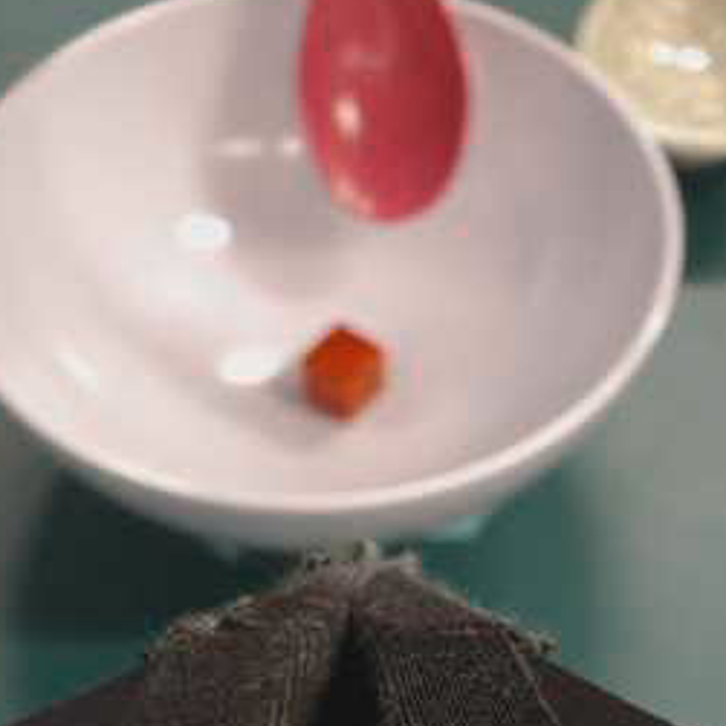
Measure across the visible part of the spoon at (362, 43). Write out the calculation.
True size ≈ 2.3 cm
Edge pixels: (302, 43), (458, 43)
Apparent size = 458 − 302 = 156 px
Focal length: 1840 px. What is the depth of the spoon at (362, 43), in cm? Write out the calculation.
Distance from the camera = focal length × true size / apparent size = 1840 × 2.3 / 156 = 27.1 cm
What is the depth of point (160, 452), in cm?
24.5
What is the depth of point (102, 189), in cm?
25.3
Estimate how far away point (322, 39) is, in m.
0.261
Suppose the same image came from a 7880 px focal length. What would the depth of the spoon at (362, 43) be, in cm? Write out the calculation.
Distance from the camera = focal length × true size / apparent size = 7880 × 2.3 / 156 = 116.2 cm
